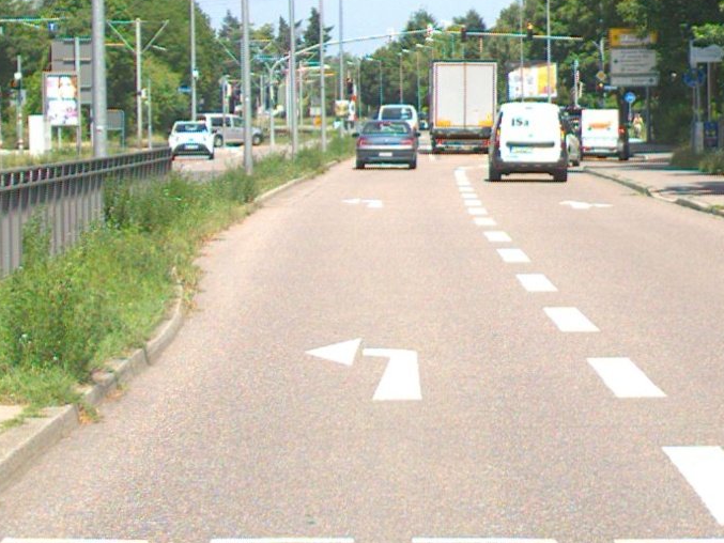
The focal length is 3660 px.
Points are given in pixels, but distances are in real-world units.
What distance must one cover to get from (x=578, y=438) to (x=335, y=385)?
3337 mm

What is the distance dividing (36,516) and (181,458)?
2260 millimetres

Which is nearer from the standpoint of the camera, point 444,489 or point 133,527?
point 133,527

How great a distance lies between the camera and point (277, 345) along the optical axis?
2353cm

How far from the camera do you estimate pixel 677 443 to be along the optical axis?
16.6 m

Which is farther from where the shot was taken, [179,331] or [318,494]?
[179,331]

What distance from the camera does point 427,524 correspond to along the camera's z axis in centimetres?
1336

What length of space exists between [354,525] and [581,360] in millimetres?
9043

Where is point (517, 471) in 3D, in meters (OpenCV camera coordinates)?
(0.65, 0.83, 15.29)

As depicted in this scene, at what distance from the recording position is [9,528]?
1327 centimetres

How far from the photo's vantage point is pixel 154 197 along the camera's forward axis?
37.7 meters

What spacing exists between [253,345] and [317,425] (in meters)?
5.89

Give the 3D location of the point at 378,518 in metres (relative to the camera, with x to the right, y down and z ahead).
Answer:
(0.06, 0.91, 13.55)

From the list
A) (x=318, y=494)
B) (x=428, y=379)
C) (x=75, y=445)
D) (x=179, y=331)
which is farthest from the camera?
(x=179, y=331)

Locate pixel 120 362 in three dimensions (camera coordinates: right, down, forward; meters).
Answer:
(-1.24, 0.47, 18.80)

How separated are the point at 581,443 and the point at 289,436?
1.38m

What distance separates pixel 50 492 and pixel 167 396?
4.77 meters

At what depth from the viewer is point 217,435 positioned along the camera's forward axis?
17.1 metres

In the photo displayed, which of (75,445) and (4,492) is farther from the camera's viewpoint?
(75,445)

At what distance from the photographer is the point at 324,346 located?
77.2 feet

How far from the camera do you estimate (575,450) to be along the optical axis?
53.5 ft

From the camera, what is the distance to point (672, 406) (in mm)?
18544

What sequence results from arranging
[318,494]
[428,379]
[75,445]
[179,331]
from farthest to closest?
[179,331], [428,379], [75,445], [318,494]
